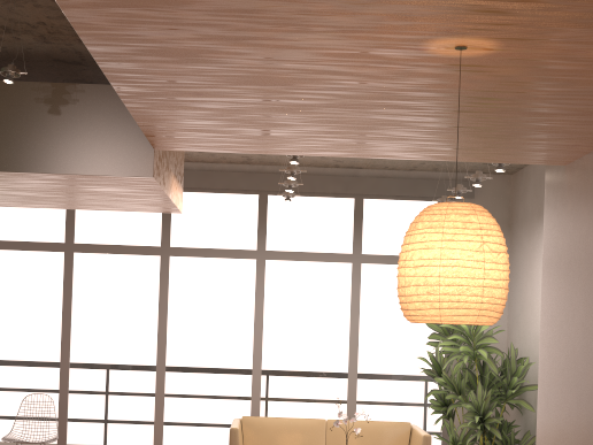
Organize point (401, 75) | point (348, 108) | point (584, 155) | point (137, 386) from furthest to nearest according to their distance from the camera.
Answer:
1. point (137, 386)
2. point (584, 155)
3. point (348, 108)
4. point (401, 75)

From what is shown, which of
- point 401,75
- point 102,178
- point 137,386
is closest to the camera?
point 401,75

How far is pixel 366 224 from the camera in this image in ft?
35.6

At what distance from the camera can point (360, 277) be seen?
10.8 metres

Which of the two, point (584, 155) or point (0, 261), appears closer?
point (584, 155)

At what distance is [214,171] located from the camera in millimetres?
10819

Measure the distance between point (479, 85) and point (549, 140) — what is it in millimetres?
1364

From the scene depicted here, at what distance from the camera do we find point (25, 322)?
35.0 feet

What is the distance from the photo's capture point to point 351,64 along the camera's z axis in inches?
164

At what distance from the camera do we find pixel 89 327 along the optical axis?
1066cm

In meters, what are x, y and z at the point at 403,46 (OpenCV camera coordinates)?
(0.40, -0.65, 3.88)

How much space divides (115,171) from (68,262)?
4565 mm

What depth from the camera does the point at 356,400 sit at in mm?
10674

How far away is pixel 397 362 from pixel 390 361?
0.08m

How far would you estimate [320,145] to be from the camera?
6060 mm

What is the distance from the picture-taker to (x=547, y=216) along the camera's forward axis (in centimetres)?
682

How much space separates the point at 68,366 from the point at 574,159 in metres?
6.29

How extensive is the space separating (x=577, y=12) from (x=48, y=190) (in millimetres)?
4710

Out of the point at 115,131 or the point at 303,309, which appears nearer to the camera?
the point at 115,131

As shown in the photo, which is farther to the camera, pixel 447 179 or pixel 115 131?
pixel 447 179

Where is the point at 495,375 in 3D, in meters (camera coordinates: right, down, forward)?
(1.78, 1.36, 9.00)

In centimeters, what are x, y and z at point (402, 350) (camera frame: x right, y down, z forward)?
(113, 136, 1074)

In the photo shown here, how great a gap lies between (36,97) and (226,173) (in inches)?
177
